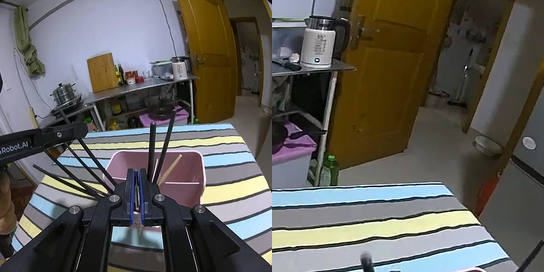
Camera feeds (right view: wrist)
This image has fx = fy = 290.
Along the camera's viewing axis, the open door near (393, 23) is 1.61 m out.
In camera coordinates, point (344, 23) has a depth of 1.26 m.
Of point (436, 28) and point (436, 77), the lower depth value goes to point (436, 28).
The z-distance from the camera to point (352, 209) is 0.49 m.
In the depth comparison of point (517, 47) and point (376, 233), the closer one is point (376, 233).
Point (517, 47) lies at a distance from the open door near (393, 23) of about 1.69 m.
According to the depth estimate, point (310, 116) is 1.53 m from the camera.
